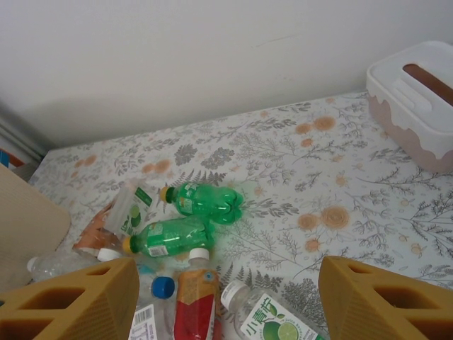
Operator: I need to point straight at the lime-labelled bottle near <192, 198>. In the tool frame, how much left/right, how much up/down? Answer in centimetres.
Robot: Left: 5.8 centimetres, down: 17.7 centimetres.
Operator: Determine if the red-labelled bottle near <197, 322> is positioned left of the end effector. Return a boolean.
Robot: True
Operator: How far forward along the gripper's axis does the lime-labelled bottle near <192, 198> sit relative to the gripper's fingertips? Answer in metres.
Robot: 0.326 metres.
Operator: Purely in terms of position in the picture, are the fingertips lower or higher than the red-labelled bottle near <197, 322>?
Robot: Higher.
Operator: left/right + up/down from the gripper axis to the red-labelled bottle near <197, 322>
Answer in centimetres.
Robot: Left: 3.8 centimetres, down: 24.8 centimetres.
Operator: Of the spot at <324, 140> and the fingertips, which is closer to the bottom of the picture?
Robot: The fingertips.
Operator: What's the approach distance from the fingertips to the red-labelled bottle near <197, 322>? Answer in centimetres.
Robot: 15.4 centimetres.
